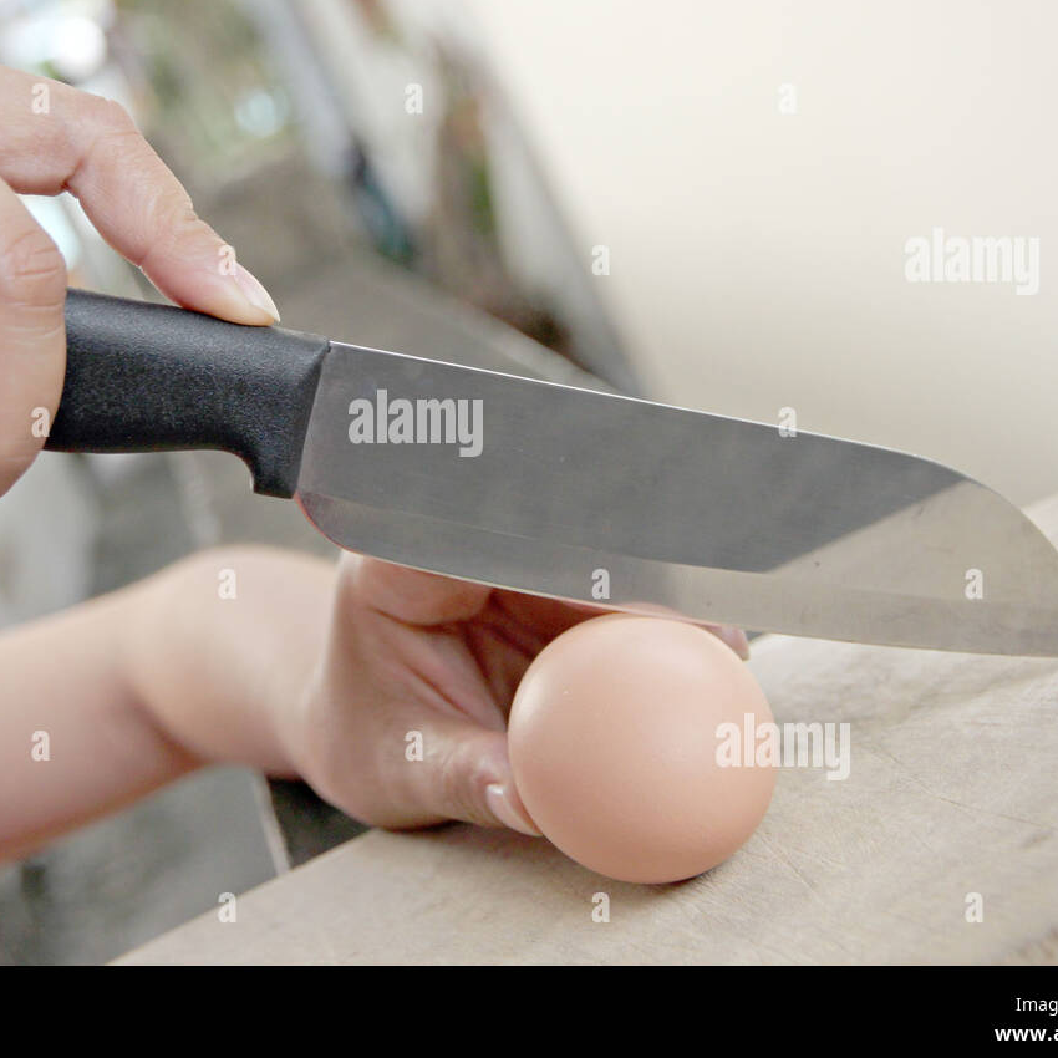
Give your best guess for how wide the brown egg is. (Unit: inches)
Answer: approx. 1.7 in
Find the distance between the black knife handle at (142, 383) and the camera. (Unit: inches)
Answer: approx. 10.1 in
distance camera the brown egg
(Unit: inches)
Answer: approx. 9.5 in
